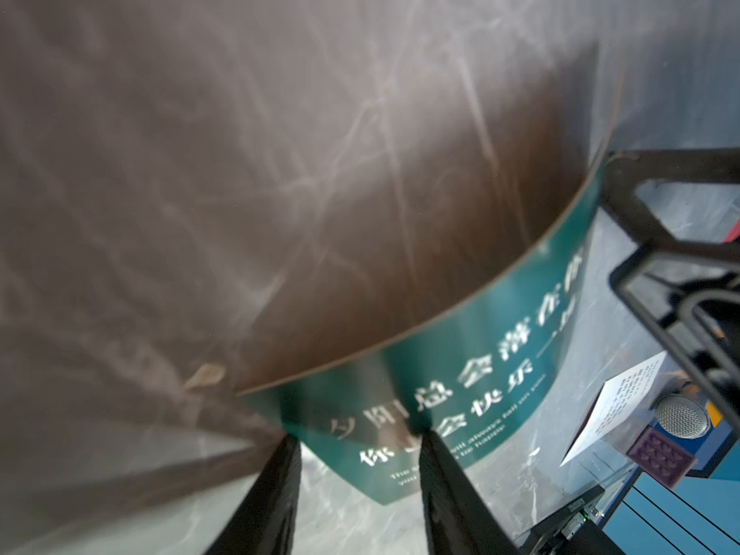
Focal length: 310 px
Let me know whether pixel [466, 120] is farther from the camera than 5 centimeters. yes
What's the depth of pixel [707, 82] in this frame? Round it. It's 13 centimeters away.
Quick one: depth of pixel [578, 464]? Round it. Maybe 32 centimeters.
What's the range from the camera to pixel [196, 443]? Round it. It's 8 centimeters away.
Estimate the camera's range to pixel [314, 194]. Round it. Its depth is about 6 centimeters.
